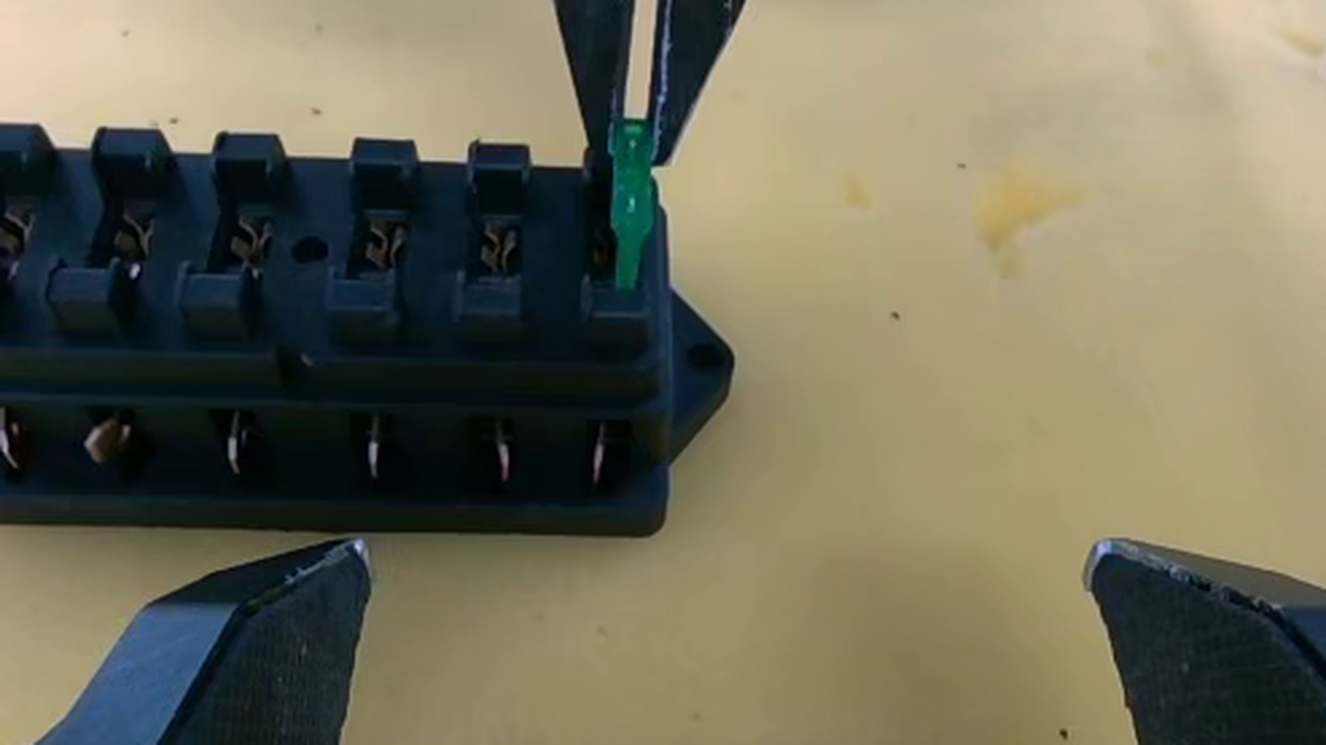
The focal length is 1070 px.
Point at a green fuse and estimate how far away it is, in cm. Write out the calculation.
Location: (633, 138)
Endpoints: (633, 122), (633, 286)
Size in pixels = 286 - 122 = 164 px
True size ≈ 1.8 cm
Depth = focal length · true size / size in pixels = 1070 · 1.8 / 164 = 11.7 cm
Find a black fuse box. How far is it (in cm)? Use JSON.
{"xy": [238, 334], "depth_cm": 11.9}
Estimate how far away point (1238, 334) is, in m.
0.161
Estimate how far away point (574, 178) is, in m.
0.133
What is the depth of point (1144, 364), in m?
0.157
